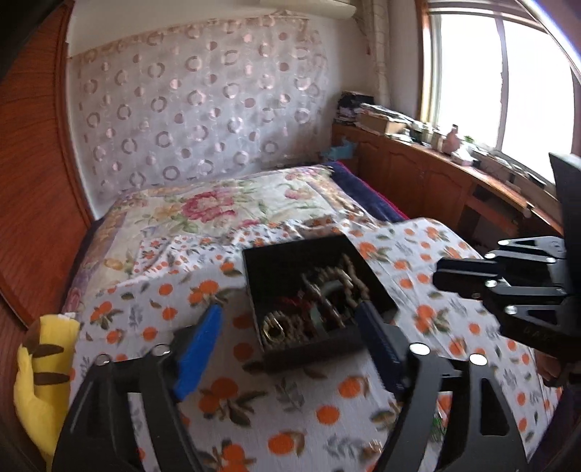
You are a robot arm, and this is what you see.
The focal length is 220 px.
* **the spot at pixel column 154, row 161 vs the spot at pixel column 289, row 262 closest:** the spot at pixel column 289, row 262
* **estimated depth of the spot at pixel column 172, row 304:** 25.0 cm
* **depth order the spot at pixel column 464, row 207 vs the spot at pixel column 472, row 321 - farther:** the spot at pixel column 464, row 207
* **the spot at pixel column 283, row 411 camera distance:** 15.9 cm
* **distance from camera to the spot at pixel column 417, row 355:** 6.5 cm
